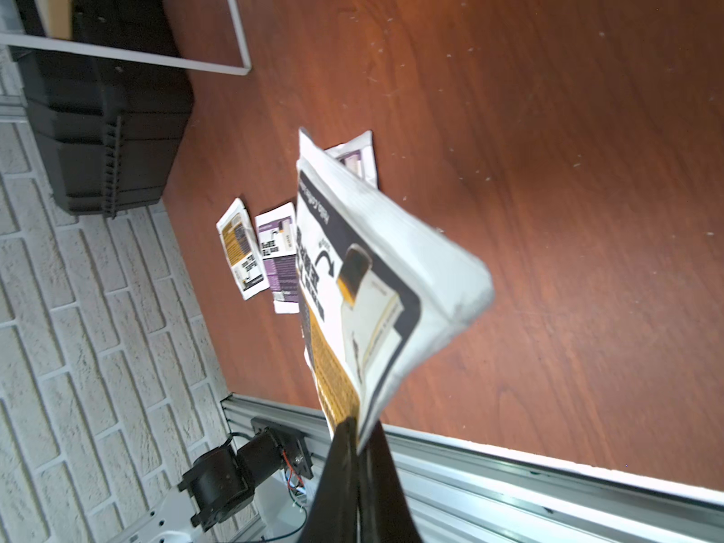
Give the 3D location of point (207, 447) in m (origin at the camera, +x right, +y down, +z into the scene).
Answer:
(-0.378, 0.401, 0.748)

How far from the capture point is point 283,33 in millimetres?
267

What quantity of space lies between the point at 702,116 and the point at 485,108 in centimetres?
8.9

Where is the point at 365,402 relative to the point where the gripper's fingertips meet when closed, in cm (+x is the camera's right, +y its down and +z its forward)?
(0.1, -1.7, -1.5)

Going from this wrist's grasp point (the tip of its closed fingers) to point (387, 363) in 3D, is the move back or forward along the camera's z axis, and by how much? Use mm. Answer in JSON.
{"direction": "back", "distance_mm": 21}

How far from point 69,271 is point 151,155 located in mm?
362

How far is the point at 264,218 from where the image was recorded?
1.189 ft

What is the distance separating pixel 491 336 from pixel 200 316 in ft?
2.56

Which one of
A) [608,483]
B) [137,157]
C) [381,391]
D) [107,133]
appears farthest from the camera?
[137,157]

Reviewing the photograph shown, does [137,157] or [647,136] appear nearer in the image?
[647,136]

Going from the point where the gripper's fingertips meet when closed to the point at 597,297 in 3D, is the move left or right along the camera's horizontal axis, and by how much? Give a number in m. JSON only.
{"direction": "right", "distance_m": 0.125}

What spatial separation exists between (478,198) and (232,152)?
0.32 m

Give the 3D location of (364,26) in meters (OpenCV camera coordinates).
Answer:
(0.001, -0.162, 0.212)

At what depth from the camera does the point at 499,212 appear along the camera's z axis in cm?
18.4

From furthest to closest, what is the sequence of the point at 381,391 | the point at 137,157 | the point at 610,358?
the point at 137,157
the point at 610,358
the point at 381,391

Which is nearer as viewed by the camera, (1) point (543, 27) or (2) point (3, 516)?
(1) point (543, 27)

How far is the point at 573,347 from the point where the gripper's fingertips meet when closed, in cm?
14.6

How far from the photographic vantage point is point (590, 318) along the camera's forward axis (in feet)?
0.55

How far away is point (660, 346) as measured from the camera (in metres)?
0.15

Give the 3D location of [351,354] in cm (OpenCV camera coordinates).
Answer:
(-0.3, 2.2, 8.9)

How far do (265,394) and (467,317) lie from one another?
527mm

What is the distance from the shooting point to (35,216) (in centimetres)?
64.7

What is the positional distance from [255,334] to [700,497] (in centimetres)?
46.8

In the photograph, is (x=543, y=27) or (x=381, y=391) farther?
(x=543, y=27)

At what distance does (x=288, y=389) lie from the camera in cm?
45.1

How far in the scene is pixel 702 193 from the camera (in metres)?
0.13

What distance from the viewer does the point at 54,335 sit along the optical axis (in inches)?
24.55
